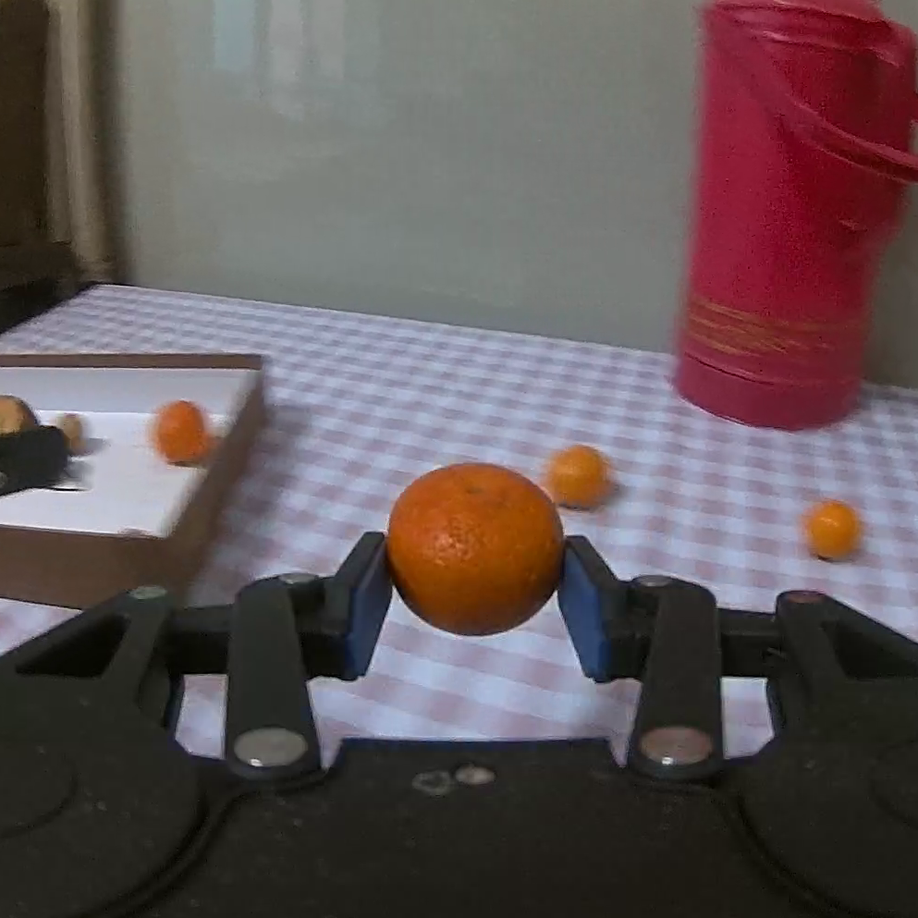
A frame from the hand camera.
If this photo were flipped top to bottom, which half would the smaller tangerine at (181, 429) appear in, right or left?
left
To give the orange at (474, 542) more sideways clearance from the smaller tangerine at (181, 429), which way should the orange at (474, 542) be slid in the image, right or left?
right
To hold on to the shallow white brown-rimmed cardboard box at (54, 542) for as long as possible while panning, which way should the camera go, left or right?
left
